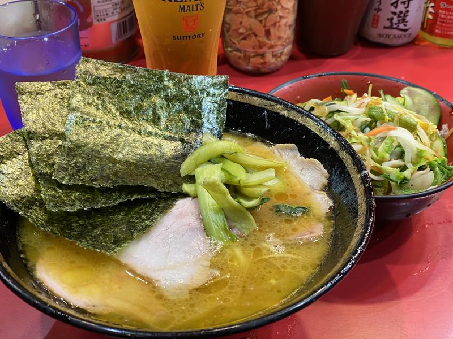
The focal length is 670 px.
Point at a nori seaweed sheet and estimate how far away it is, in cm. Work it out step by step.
Location: (141, 121)
Edge pixels: (56, 160), (226, 94)
Apparent size = sqrt((226 - 56)**2 + (160 - 94)**2) = 182 px
Real size ~ 10.9 cm
Depth = focal length * real size / apparent size = 670 * 10.9 / 182 = 40.1 cm
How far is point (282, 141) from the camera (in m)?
0.435
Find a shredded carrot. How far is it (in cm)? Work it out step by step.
Location: (380, 130)
Edge pixels: (364, 134), (396, 127)
Apparent size = sqrt((396 - 364)**2 + (134 - 127)**2) = 33 px
Real size ~ 2.2 cm
Depth = focal length * real size / apparent size = 670 * 2.2 / 33 = 44.7 cm
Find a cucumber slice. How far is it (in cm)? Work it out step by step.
Location: (422, 103)
Edge pixels: (402, 88), (440, 117)
Apparent size = sqrt((440 - 402)**2 + (117 - 88)**2) = 48 px
Real size ~ 3.5 cm
Depth = focal length * real size / apparent size = 670 * 3.5 / 48 = 48.9 cm
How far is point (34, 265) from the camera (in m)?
0.357
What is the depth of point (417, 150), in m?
0.455
